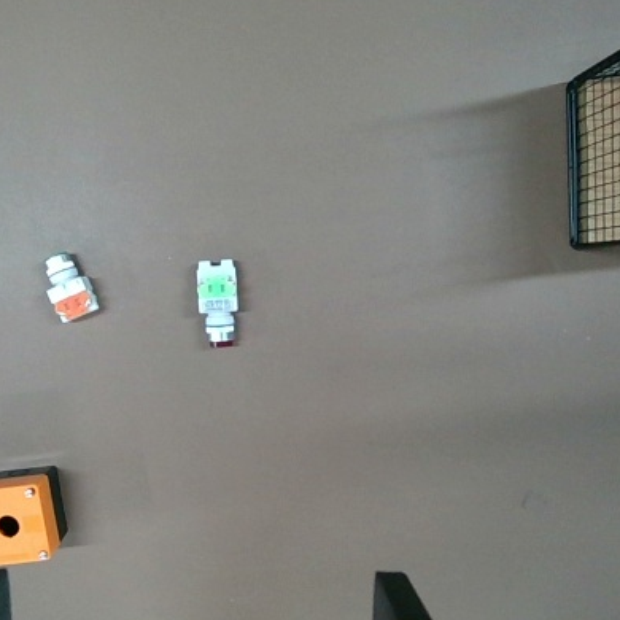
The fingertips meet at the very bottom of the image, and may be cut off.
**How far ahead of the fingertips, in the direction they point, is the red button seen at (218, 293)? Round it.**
About 43 cm, forward only.

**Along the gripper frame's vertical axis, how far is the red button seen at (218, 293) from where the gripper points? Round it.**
Move 10 cm up.

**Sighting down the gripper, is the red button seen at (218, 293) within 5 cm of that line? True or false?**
false

